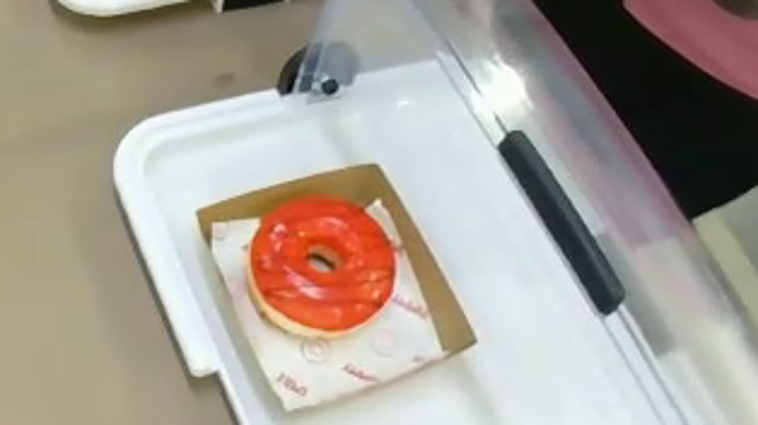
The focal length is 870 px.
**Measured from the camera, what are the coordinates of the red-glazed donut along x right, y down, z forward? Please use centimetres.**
(-2.5, 1.0, 53.3)

